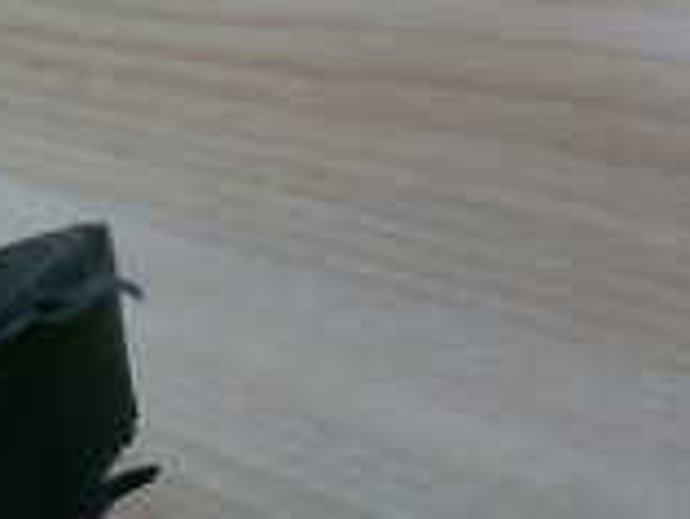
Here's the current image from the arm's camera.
### Compute the norm of the vector from point column 450, row 46 to point column 555, row 283. Report lengths in cm.
About 4.6 cm

### How far away from the viewer does point column 450, row 46 sit? Report lengths in cm.
About 15.1 cm

### Depth to point column 555, row 59, please. Report lengths in cm.
About 14.7 cm

### Compute the depth of point column 450, row 314 in camera coordinates. Report lengths in cm.
About 12.7 cm

### Tell me if point column 648, row 63 is beyond 8.3 cm from the camera. (Y/N)
Y

### what is distance of point column 555, row 283 to the camera
Report lengths in cm.
About 12.7 cm

### From where this photo was taken, how far away is point column 485, row 98? Report lengths in cm.
About 14.5 cm

